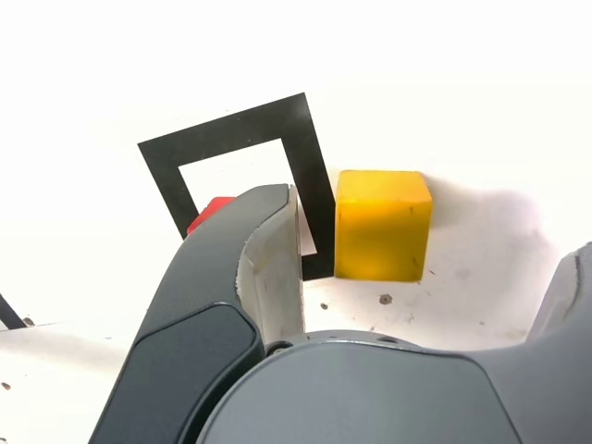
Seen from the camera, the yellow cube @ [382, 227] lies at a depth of 153 mm.
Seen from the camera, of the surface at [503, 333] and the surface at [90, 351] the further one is the surface at [90, 351].
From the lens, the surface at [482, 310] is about 213 mm away.
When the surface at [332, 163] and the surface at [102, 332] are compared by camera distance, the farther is the surface at [102, 332].
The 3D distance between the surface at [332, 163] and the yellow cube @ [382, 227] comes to 49 mm.
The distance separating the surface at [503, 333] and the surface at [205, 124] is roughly 212 mm.
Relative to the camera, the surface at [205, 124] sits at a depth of 187 mm.
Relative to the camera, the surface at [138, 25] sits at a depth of 170 mm.
